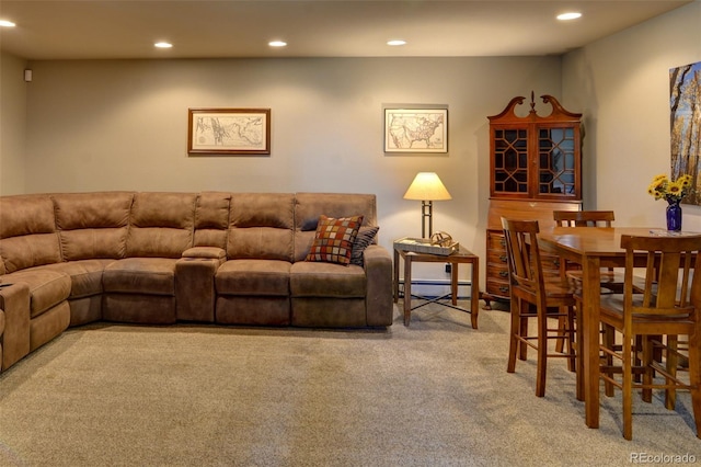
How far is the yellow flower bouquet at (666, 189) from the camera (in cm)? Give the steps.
Edge pixels: (647, 188), (690, 188)
Actual size ~ 26.2 cm
Size in pixels = 690 - 647 = 43 px
Focal length ~ 430 px
Depth = focal length * actual size / size in pixels = 430 * 26.2 / 43 = 262.0 cm
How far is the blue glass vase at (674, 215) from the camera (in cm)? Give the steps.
Edge pixels: (674, 200), (674, 231)
Actual size ~ 19.8 cm
Size in pixels = 231 - 200 = 31 px
Depth = focal length * actual size / size in pixels = 430 * 19.8 / 31 = 274.6 cm
